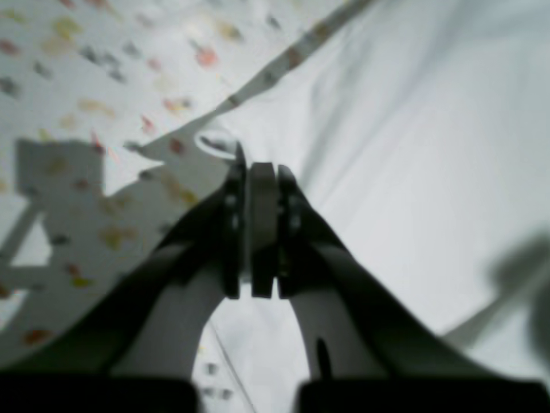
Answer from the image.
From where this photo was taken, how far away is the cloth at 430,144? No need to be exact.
22 centimeters

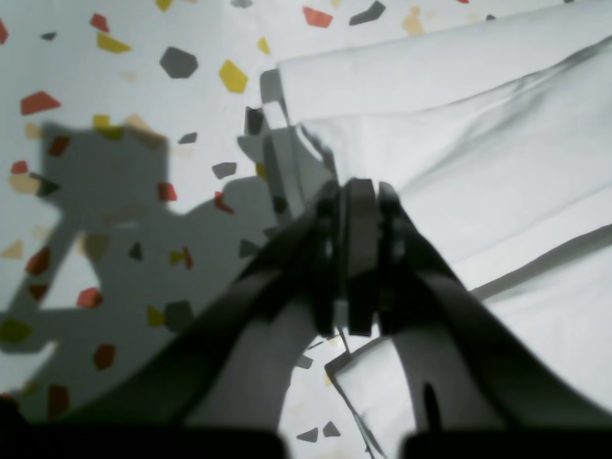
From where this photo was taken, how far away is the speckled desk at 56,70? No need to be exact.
16 centimeters

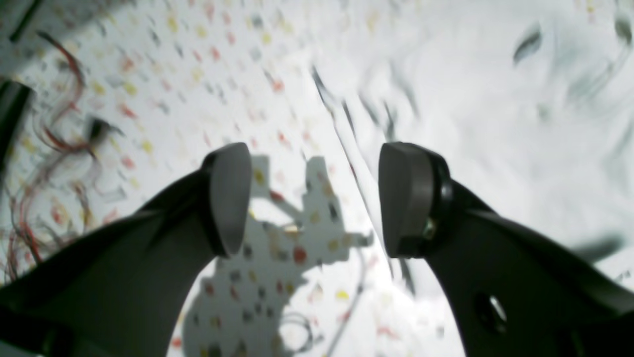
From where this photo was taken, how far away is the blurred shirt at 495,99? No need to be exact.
24 centimeters

